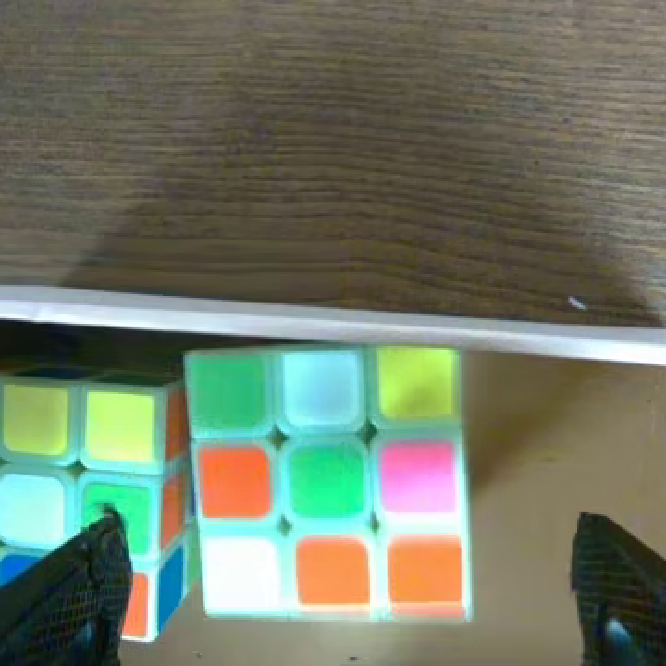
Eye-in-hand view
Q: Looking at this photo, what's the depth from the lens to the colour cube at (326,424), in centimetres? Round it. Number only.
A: 12
